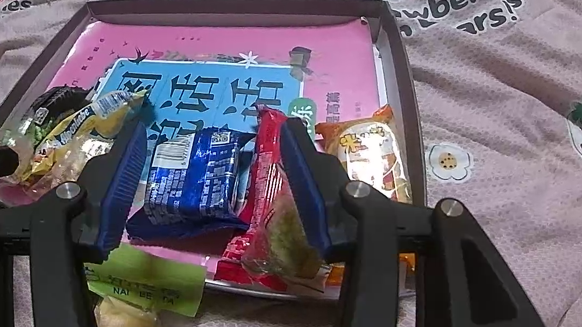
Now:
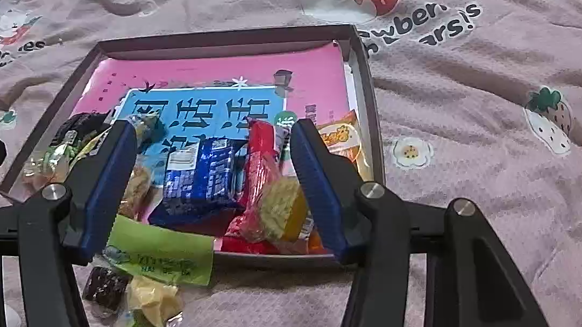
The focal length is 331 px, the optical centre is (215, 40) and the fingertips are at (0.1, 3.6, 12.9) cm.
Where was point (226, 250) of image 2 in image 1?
[220, 278]
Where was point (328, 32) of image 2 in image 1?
[355, 6]
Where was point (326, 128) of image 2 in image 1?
[356, 127]
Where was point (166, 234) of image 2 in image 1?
[145, 257]
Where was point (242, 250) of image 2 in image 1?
[240, 280]
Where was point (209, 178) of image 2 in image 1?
[205, 183]
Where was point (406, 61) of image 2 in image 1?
[444, 49]
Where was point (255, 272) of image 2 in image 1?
[254, 302]
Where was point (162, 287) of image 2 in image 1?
[137, 315]
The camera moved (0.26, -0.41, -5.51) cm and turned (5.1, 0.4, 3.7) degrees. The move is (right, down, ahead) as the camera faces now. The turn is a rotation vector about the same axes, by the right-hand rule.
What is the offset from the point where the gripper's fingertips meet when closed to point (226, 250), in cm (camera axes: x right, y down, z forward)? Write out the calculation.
In image 1: (220, 278)
Lens distortion: too large to triangulate
Depth by eye ≈ 17.2 cm
Right of the camera ≈ 0.7 cm
Down from the camera ≈ 12.7 cm
From the fingertips = (right, down, depth) - fingertips = (0.7, 12.7, 17.2) - (0.1, 3.6, 12.9) = (0.6, 9.1, 4.3) cm
Would the fingertips close on that exact spot? no
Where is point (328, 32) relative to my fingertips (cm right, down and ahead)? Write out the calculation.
In image 1: (355, 6)
Lens distortion: too large to triangulate
Depth by eye ≈ 32.2 cm
Right of the camera ≈ 11.5 cm
Down from the camera ≈ -0.9 cm
From the fingertips = (right, down, depth) - fingertips = (11.5, -0.9, 32.2) - (0.1, 3.6, 12.9) = (11.4, -4.5, 19.3) cm
Would the fingertips close on that exact spot? no
